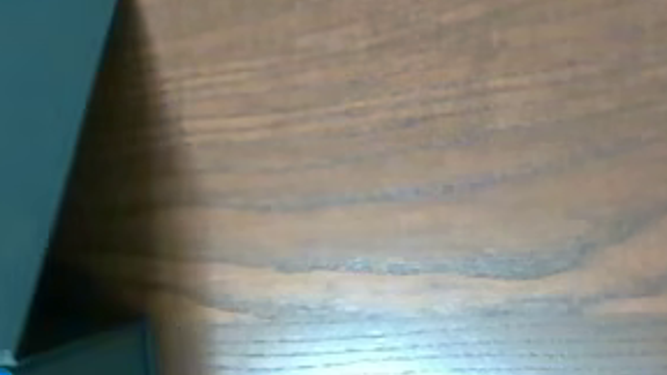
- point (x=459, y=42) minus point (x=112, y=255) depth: -7.3 cm
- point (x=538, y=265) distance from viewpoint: 28.5 cm
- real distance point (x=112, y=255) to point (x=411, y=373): 15.3 cm
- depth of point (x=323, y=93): 31.5 cm
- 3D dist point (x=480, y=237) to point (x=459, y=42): 7.6 cm
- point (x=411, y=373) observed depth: 30.8 cm
